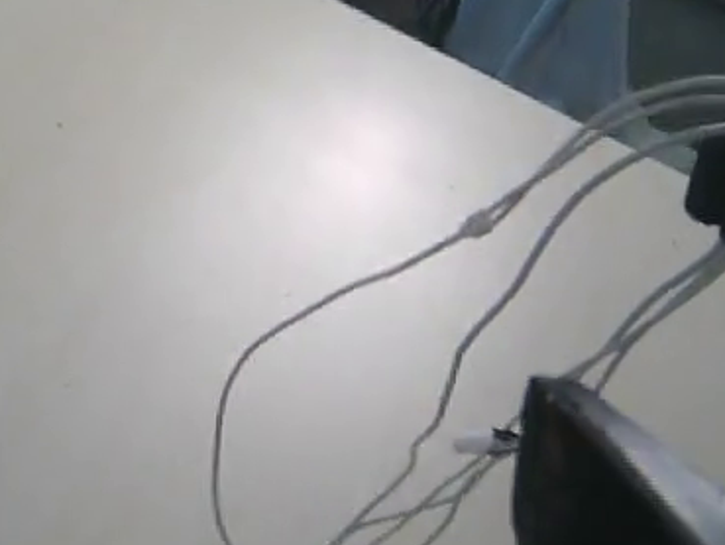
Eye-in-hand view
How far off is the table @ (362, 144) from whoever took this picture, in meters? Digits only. 0.759
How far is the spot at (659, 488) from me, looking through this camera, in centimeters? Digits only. 9.5
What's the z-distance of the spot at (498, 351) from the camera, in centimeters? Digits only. 65.2
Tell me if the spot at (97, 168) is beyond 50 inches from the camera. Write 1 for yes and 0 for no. 0
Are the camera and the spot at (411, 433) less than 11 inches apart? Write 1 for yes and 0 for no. 0
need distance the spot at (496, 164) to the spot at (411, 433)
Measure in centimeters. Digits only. 33.1
